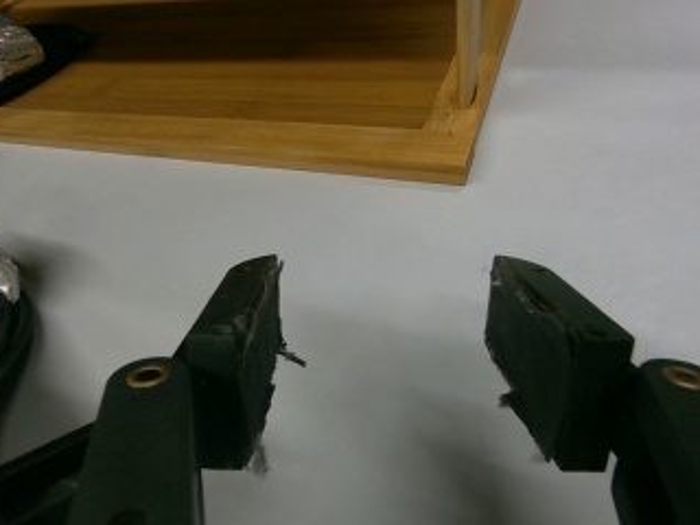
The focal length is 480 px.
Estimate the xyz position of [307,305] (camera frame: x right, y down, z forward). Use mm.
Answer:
(-14, 14, 153)

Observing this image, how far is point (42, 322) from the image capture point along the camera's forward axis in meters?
0.170

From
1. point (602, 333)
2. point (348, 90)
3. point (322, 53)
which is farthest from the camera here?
point (322, 53)

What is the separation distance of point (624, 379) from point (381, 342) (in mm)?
77

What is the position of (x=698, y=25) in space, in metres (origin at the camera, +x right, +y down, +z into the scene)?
(0.156, -0.106, 0.213)

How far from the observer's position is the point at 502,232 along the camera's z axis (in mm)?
158

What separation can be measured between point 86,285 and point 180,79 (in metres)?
0.141

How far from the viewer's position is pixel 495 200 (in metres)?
0.168

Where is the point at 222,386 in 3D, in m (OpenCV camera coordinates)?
(-0.019, 0.019, 0.071)

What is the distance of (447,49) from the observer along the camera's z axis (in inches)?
9.11

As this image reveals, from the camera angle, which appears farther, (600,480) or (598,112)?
(598,112)

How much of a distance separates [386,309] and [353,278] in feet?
0.055

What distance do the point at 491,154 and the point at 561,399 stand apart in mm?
130

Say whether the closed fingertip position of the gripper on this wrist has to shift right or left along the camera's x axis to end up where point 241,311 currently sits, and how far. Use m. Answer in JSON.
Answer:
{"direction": "left", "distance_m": 0.025}

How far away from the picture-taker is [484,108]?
0.195 metres

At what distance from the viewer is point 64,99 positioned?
0.916ft

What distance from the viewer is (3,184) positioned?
237 millimetres

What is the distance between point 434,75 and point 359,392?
0.154m

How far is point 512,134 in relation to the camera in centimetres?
18.8

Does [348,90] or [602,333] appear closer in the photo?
[602,333]

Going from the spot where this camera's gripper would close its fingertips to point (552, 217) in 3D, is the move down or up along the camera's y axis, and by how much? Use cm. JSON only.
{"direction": "up", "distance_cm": 2.1}

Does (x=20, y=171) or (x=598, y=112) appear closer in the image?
(x=598, y=112)

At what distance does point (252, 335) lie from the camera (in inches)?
2.98

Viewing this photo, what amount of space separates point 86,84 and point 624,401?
1.059 feet

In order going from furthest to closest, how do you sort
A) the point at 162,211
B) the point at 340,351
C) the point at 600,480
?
1. the point at 162,211
2. the point at 340,351
3. the point at 600,480

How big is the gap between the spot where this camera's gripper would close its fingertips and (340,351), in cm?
3.5

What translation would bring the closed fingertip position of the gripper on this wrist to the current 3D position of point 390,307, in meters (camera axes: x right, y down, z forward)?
(0.005, 0.007, 0.034)
